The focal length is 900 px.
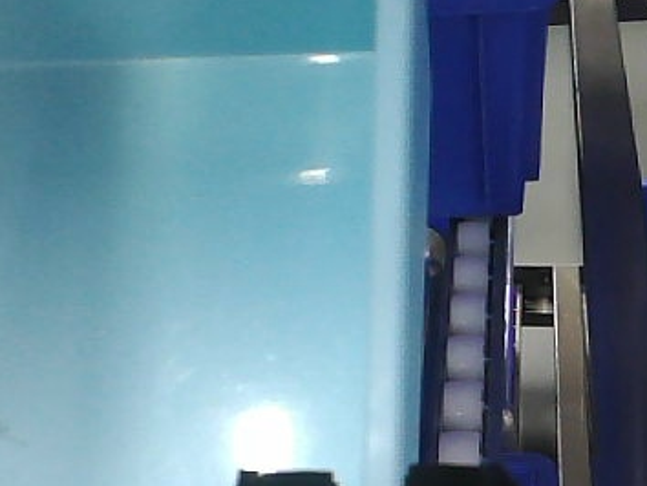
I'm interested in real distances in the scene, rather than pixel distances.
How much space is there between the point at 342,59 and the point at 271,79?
0.033 m

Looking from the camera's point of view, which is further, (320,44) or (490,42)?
(490,42)

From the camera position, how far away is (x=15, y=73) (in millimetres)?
262

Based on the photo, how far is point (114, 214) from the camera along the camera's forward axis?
0.224m

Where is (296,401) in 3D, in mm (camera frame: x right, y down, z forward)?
(-7, 40, 227)

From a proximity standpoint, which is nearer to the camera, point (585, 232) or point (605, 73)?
point (585, 232)

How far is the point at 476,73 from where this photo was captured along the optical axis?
0.533 m

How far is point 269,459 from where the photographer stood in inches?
8.90

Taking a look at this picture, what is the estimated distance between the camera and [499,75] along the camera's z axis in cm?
53.0

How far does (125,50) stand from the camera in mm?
249

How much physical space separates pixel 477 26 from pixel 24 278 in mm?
354

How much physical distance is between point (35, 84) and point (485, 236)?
1.281 ft

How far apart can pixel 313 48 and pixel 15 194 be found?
8.8 centimetres

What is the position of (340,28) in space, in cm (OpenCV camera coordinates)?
(0.5, -6.1, 26.2)

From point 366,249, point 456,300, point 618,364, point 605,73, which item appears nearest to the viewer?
point 366,249

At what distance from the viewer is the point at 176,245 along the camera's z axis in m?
0.219

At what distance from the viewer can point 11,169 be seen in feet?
0.784

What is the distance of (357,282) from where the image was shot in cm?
25.9

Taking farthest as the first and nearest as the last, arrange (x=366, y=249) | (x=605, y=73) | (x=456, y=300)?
(x=605, y=73), (x=456, y=300), (x=366, y=249)

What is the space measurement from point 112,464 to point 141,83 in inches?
3.93

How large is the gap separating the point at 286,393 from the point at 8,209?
0.084 meters

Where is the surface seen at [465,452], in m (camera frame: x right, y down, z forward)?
(0.078, 0.116, 0.491)

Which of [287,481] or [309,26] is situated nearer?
[287,481]
